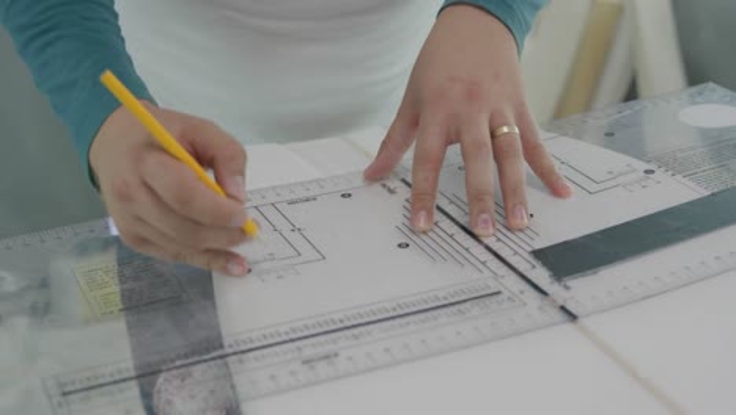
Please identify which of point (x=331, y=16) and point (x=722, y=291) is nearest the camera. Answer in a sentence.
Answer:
The closer one is point (x=722, y=291).
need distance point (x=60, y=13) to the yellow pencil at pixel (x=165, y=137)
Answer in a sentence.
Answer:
It comes to 18.9 cm.
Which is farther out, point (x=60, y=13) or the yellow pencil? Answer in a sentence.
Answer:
Point (x=60, y=13) is farther.
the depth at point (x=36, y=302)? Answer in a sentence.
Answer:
It's roughly 88.2 cm from the lens.
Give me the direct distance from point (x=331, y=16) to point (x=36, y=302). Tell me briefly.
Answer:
About 42.8 cm, straight-line.
